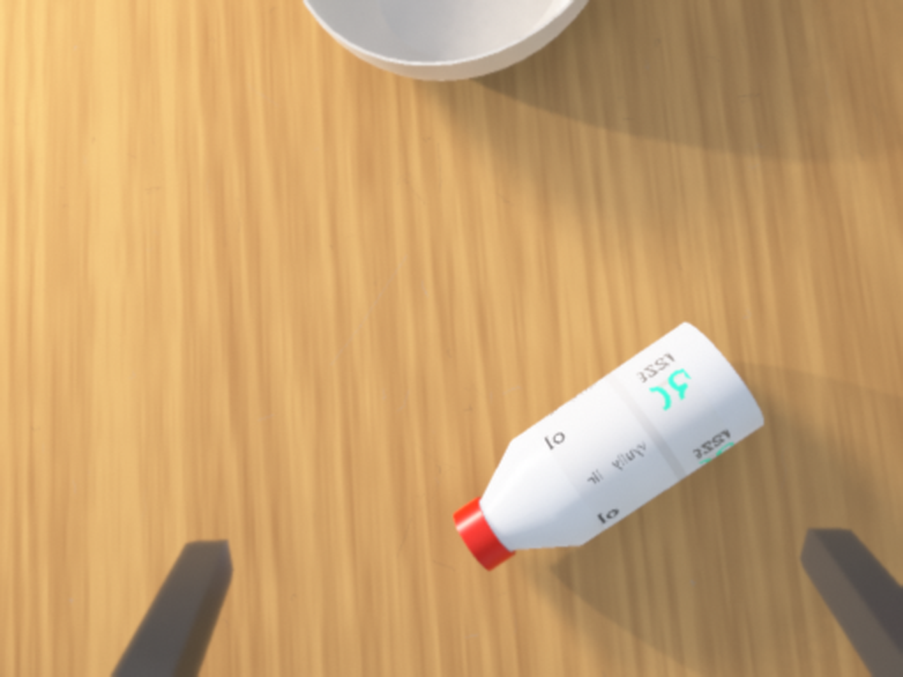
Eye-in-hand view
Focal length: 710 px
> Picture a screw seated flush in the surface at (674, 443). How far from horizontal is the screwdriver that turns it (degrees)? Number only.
64
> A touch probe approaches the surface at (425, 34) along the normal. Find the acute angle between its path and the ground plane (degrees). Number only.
90
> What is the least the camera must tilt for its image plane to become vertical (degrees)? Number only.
76
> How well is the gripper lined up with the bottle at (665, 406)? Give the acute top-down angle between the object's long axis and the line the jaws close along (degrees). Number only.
33
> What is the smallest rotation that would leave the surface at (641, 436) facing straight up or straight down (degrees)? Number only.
5
